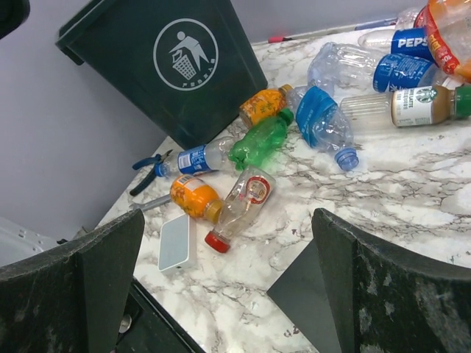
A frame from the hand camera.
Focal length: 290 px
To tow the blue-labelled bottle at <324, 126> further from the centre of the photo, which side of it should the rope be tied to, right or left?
Right.
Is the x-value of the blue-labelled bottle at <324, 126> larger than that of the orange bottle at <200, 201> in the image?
Yes.
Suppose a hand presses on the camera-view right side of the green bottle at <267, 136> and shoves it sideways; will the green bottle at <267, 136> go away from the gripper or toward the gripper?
Toward the gripper.
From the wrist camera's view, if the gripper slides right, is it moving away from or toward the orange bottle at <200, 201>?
Away from.
